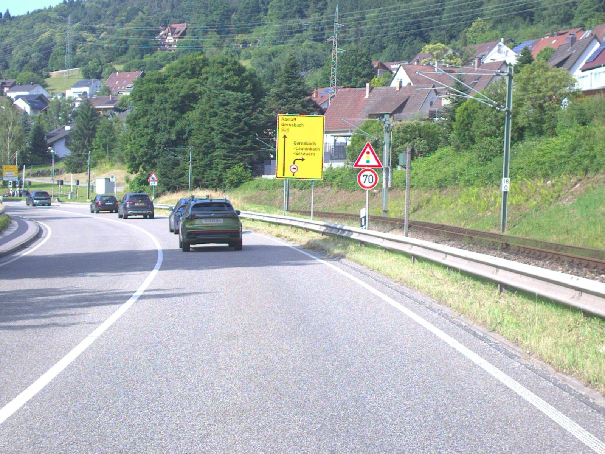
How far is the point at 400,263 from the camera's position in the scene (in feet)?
78.4

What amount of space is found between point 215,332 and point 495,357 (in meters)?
3.45

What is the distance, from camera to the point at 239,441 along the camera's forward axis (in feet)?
25.4

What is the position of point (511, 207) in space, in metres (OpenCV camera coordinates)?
(11.17, -1.04, 69.33)

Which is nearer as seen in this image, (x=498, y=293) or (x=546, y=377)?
(x=546, y=377)

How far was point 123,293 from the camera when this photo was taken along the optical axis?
63.4ft

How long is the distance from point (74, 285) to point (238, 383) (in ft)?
38.4

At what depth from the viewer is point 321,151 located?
180ft

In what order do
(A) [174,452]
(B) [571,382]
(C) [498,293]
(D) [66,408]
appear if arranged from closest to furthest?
(A) [174,452]
(D) [66,408]
(B) [571,382]
(C) [498,293]

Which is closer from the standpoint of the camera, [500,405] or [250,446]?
[250,446]

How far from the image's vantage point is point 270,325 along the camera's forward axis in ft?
48.0

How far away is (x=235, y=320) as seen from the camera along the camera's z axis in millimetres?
15253

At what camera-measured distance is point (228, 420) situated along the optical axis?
8.61 m

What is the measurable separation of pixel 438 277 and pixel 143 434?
11965mm

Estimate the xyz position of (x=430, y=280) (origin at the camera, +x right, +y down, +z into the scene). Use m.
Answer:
(1.94, 0.80, 19.57)

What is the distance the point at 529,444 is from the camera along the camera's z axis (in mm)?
7766

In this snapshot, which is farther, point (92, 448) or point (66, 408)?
point (66, 408)

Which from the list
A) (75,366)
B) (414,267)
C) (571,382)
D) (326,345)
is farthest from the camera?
(414,267)

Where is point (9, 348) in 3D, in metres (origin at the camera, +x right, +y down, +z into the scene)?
(-2.87, 1.18, 12.68)

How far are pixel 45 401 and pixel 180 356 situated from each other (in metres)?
2.70

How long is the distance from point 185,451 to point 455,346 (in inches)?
214

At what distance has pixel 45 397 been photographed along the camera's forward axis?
9452mm

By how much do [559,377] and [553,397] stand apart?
1074 millimetres
